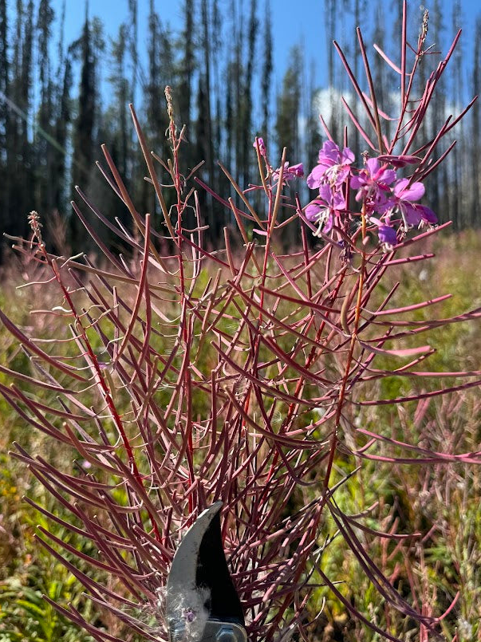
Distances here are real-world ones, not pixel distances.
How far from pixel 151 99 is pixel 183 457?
20.4 m

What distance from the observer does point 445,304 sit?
4008mm

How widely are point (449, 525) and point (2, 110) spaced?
2049cm

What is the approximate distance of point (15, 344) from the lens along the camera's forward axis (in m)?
3.51

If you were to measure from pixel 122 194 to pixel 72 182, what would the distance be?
20.2m

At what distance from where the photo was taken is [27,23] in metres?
19.5

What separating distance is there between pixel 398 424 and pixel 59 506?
1.51 meters

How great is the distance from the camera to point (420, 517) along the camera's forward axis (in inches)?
83.6

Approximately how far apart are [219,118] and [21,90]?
7.87 m

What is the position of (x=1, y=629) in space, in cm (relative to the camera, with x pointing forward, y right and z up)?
(150, -66, -86)

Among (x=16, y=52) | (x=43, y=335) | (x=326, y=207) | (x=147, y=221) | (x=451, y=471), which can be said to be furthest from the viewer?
(x=16, y=52)

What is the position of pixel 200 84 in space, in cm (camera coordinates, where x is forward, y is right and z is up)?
(1975, -148, 881)

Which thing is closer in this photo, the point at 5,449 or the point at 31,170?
the point at 5,449

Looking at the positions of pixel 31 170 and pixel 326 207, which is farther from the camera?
pixel 31 170

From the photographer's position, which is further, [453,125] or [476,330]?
[476,330]

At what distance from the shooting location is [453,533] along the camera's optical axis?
1575mm

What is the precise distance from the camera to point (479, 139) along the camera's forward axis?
26.9 m

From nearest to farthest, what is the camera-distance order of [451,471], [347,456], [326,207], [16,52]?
[326,207], [451,471], [347,456], [16,52]

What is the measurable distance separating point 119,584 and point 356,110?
19219 millimetres

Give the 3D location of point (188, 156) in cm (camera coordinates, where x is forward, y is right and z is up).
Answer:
(1907, -185, 589)

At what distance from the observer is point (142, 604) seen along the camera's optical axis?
0.66m

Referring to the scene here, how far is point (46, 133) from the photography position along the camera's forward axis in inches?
797

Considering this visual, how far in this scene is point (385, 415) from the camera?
2501 mm
